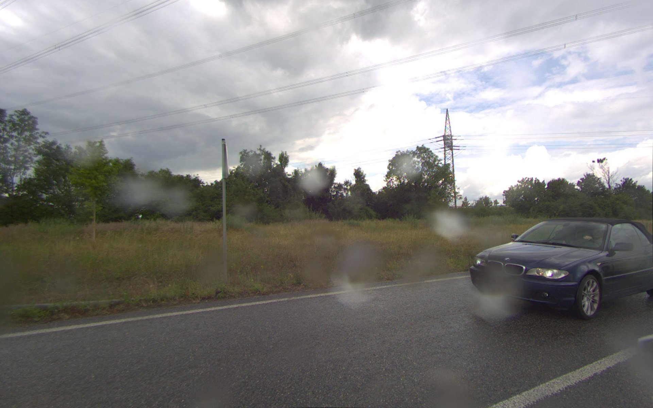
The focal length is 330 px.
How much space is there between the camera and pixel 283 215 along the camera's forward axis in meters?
38.0

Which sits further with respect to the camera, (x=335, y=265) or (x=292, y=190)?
(x=292, y=190)

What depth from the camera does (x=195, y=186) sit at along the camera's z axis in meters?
42.6

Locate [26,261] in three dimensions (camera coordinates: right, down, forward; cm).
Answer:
(-798, 140, 884)

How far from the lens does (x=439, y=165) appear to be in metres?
54.5

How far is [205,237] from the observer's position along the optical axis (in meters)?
18.6

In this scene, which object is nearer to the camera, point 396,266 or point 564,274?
point 564,274

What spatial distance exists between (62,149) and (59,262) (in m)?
25.9

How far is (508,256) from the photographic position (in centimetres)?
611

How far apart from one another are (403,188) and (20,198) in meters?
50.2

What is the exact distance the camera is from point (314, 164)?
50777mm

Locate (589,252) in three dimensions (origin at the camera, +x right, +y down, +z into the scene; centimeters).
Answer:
(400, 68, 514)

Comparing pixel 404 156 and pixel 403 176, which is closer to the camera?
pixel 404 156

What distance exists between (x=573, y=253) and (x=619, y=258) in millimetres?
743

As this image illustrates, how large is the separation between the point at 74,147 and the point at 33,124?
332 cm

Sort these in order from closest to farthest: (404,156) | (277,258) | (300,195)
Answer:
(277,258)
(300,195)
(404,156)

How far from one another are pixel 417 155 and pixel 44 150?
49.4 meters

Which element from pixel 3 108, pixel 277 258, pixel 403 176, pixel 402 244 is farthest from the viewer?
pixel 403 176

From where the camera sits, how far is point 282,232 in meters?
21.3

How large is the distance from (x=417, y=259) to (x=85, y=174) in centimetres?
1343

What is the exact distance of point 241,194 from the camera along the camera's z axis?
3435 cm

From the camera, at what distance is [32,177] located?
1203 inches

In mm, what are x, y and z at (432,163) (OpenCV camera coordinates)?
(18079, -7195, 58254)
